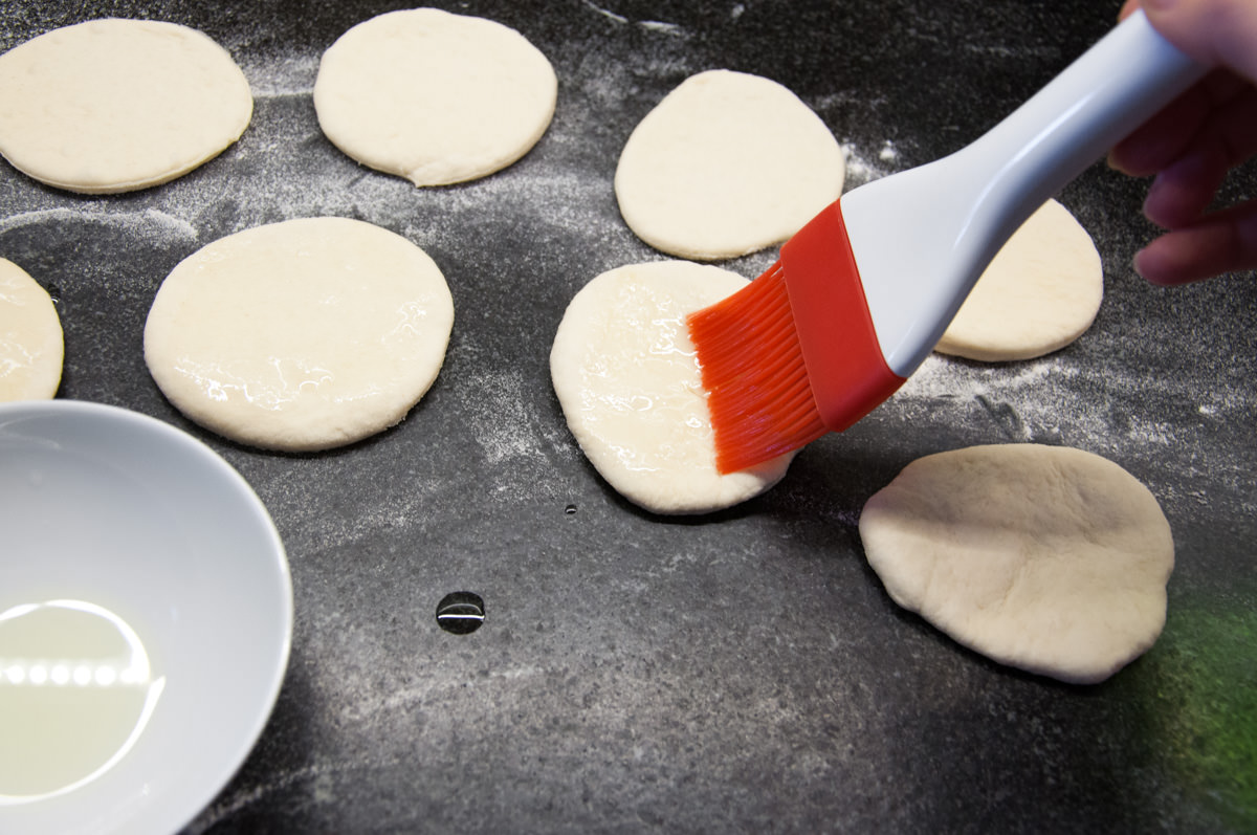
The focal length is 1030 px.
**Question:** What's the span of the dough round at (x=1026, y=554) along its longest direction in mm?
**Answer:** 81mm.

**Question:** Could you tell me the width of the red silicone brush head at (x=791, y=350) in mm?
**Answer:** 52mm.

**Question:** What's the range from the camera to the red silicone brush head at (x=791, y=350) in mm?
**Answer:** 252mm.

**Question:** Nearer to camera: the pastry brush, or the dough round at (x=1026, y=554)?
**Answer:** The pastry brush.

